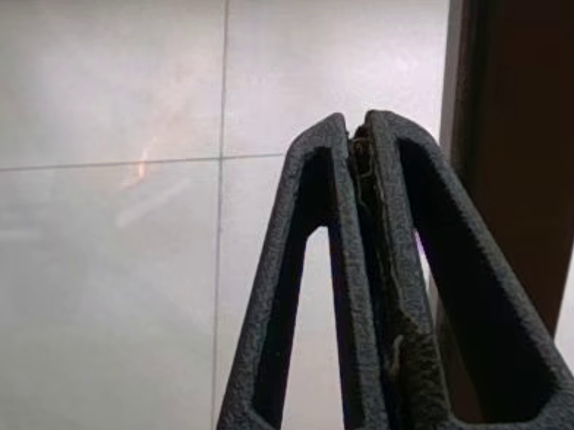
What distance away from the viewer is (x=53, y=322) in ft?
4.392

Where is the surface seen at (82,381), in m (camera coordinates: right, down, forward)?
(-0.274, 0.222, 1.274)

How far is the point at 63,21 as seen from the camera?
1.779 metres

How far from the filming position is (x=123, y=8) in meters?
1.797

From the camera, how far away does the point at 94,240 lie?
1434 millimetres

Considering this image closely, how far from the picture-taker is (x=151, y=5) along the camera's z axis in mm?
1799

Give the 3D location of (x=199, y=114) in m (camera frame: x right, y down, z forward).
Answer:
(-0.148, -0.171, 1.597)

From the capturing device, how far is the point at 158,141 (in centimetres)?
156.1

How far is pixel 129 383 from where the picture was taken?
4.146 ft

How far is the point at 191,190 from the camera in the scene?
1.480 metres

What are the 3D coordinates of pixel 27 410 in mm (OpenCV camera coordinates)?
(-342, 257, 1251)

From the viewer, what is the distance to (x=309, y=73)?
5.397 feet

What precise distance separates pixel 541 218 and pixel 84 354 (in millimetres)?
803
